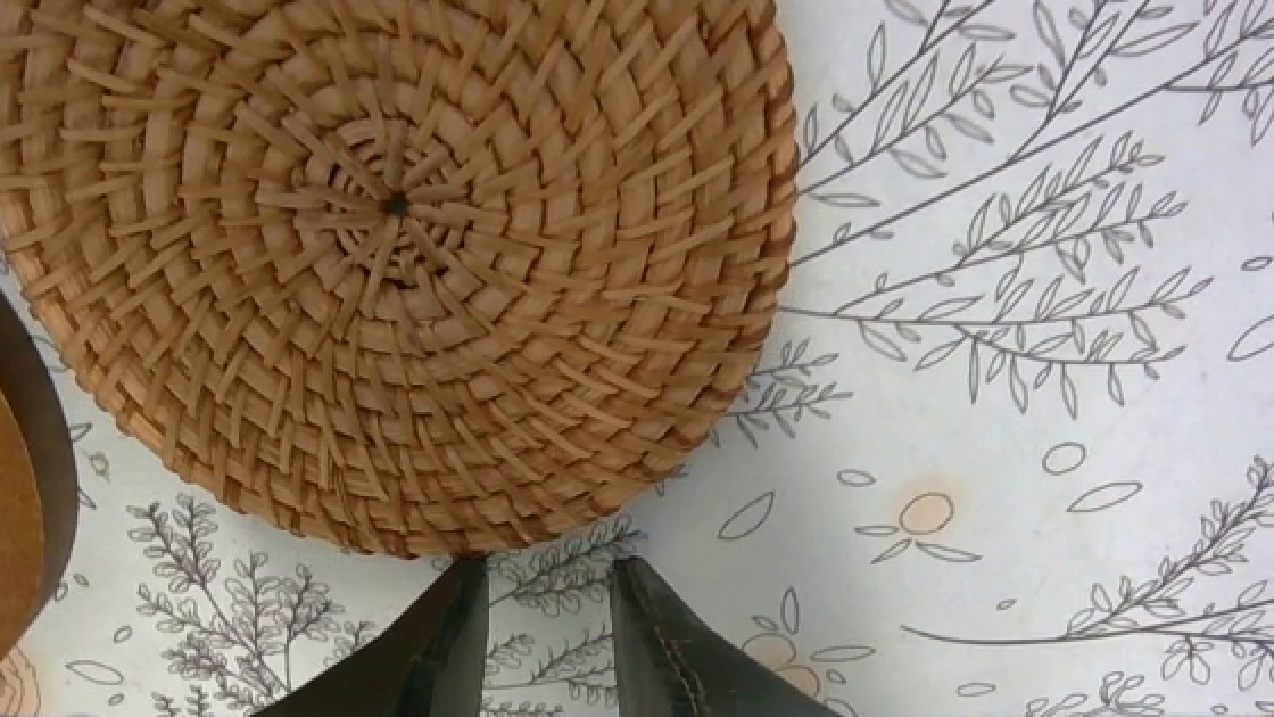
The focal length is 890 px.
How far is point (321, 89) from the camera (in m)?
0.112
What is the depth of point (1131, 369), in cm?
13.3
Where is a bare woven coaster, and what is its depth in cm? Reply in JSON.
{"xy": [396, 208], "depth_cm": 11.8}
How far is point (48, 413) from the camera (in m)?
0.133
